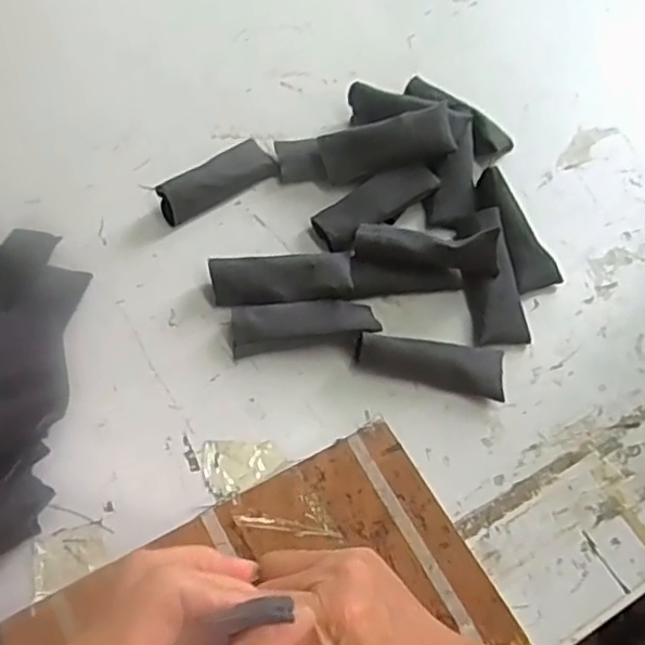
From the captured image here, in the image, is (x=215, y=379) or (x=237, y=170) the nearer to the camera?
(x=215, y=379)

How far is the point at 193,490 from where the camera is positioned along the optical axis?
0.44m

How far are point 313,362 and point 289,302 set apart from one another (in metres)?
0.05

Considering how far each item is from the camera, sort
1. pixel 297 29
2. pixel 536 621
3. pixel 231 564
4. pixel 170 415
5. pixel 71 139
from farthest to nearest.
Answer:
pixel 297 29, pixel 71 139, pixel 170 415, pixel 536 621, pixel 231 564

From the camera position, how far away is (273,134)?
0.61m

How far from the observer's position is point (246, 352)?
0.50 meters

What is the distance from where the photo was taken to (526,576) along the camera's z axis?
17.23 inches

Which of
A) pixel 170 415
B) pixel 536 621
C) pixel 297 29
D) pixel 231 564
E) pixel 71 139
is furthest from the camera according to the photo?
pixel 297 29

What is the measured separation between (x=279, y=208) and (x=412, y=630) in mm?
374

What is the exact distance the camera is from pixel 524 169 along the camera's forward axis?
0.61m

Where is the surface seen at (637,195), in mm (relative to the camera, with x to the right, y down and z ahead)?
(269, -108, 607)

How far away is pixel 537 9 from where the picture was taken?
28.10 inches

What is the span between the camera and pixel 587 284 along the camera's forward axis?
0.56 meters

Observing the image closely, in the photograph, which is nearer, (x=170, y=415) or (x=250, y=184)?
(x=170, y=415)

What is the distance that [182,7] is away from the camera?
69.4 cm

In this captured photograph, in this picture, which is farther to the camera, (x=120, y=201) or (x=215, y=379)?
(x=120, y=201)

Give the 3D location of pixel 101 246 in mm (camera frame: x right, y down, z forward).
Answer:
(-176, -60, 530)

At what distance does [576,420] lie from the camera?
1.621 ft

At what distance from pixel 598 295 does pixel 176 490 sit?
0.36 meters

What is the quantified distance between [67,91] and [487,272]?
412 mm

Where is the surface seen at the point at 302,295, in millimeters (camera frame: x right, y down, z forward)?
(-15, -20, 503)

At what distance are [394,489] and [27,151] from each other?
1.381ft

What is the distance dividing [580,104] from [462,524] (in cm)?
40.9
